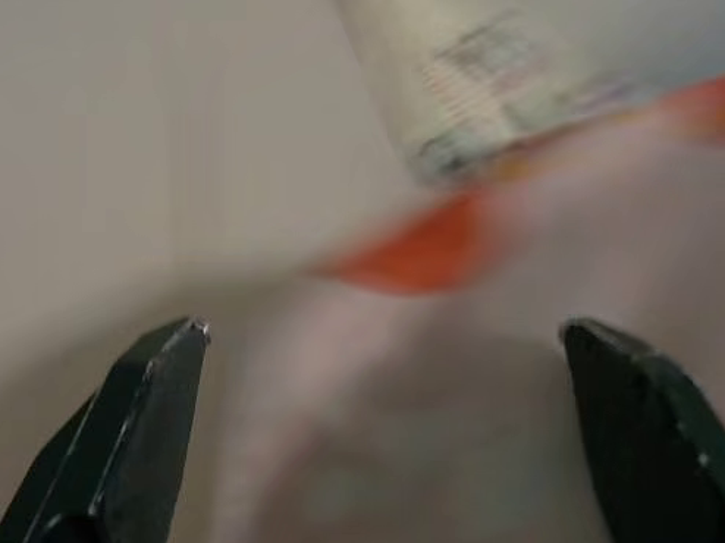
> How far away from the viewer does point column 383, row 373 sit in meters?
about 0.123 m
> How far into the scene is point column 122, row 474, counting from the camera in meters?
about 0.072 m
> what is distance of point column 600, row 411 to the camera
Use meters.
about 0.098 m
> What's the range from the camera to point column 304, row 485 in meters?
about 0.112 m
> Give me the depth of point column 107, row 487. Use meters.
about 0.068 m
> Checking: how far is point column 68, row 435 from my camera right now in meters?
about 0.073 m
